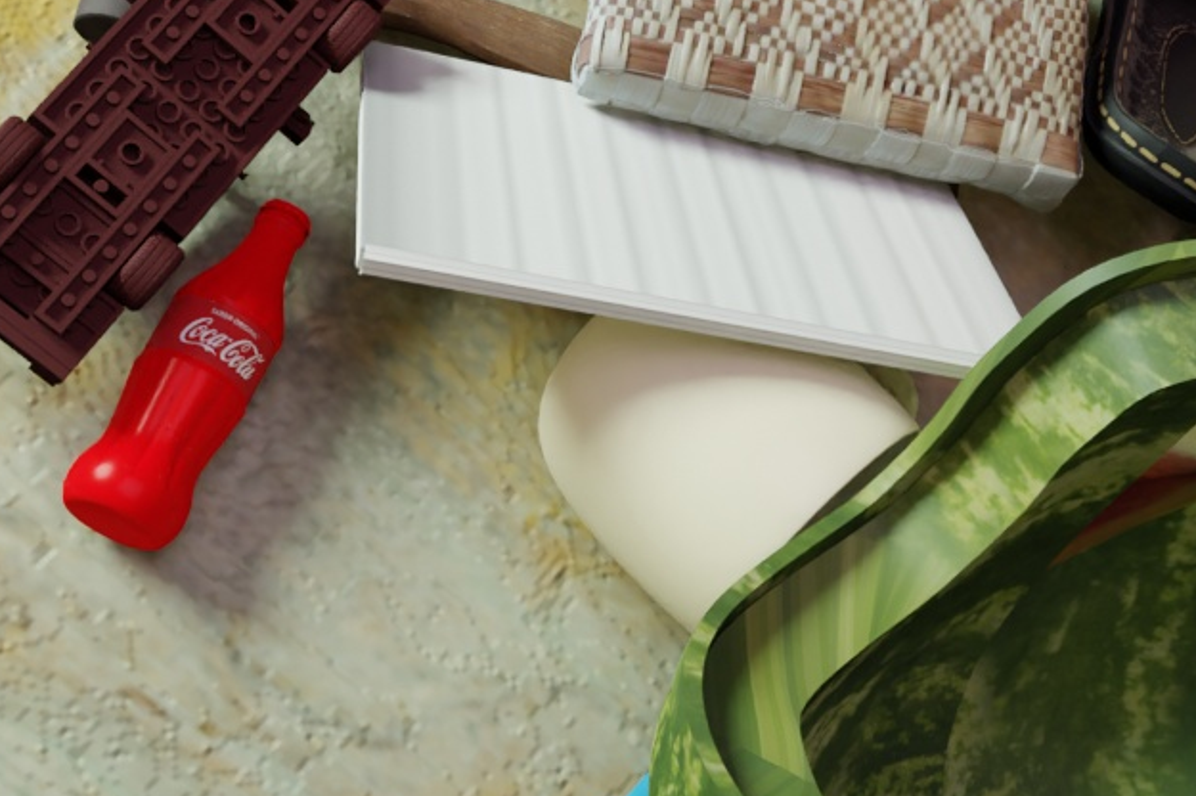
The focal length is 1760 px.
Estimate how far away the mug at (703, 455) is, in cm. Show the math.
Endpoints: (626, 573), (862, 366)
Real size ~ 10.1 cm
Size in the image = sqrt((862 - 626)**2 + (573 - 366)**2) = 314 px
Distance = focal length * real size / size in the image = 1760 * 10.1 / 314 = 56.6 cm
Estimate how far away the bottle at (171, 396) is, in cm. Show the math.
Endpoints: (285, 203), (105, 537)
Real size ~ 11.8 cm
Size in the image = sqrt((285 - 105)**2 + (537 - 203)**2) = 379 px
Distance = focal length * real size / size in the image = 1760 * 11.8 / 379 = 54.8 cm
